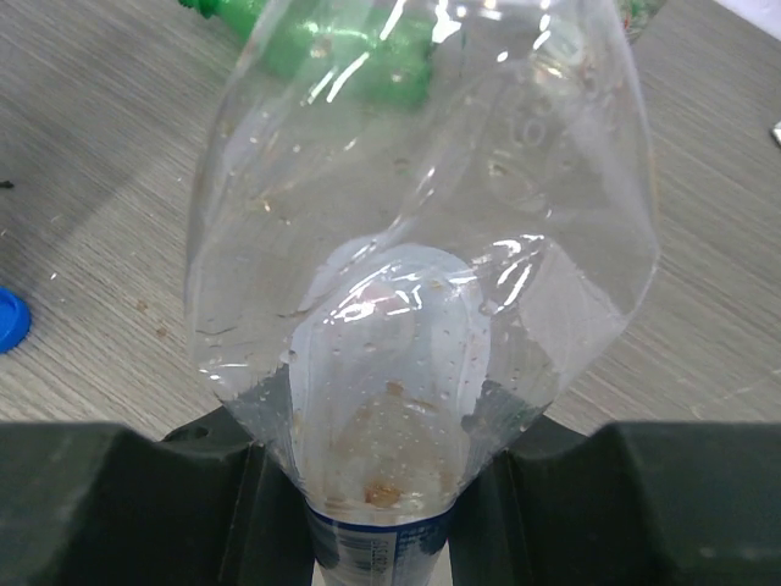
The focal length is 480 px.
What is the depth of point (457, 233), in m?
0.30
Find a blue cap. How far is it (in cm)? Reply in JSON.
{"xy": [15, 314], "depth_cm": 21.2}
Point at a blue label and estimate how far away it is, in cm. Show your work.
Location: (356, 554)
Edge pixels: (315, 547), (442, 547)
Span in the image = 442 - 315 = 127 px
Real span ≈ 2.2 cm
Depth = focal length * real span / span in the image = 480 * 2.2 / 127 = 8.3 cm
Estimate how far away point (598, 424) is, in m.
0.25
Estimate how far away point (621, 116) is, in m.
0.36
